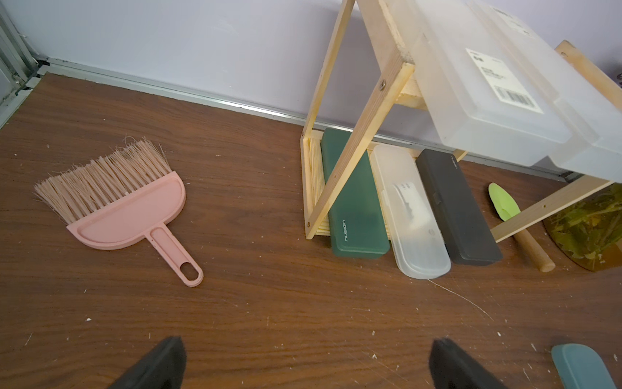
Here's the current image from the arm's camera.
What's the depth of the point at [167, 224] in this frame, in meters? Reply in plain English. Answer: From the viewpoint of this photo, the point at [167, 224] is 0.292 m away.
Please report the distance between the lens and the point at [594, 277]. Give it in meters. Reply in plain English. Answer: In this image, the depth of the point at [594, 277] is roughly 0.477 m.
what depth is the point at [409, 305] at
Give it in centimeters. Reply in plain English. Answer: From the lens, the point at [409, 305] is about 32.7 cm away.
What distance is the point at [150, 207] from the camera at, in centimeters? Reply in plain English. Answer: The range from the camera to the point at [150, 207] is 29.2 cm.
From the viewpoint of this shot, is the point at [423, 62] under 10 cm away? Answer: no
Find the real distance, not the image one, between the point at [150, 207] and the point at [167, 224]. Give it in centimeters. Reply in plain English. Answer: From the point at [150, 207] to the point at [167, 224] it is 2.8 cm.
